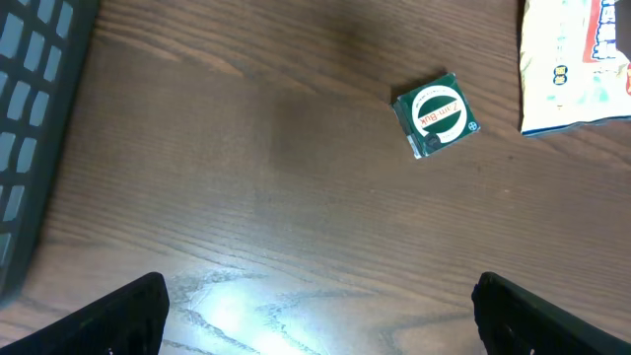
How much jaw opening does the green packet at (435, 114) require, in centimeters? From the image, the width of the green packet at (435, 114) is estimated at 6.5 cm.
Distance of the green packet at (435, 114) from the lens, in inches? The green packet at (435, 114) sits 12.0 in from the camera.
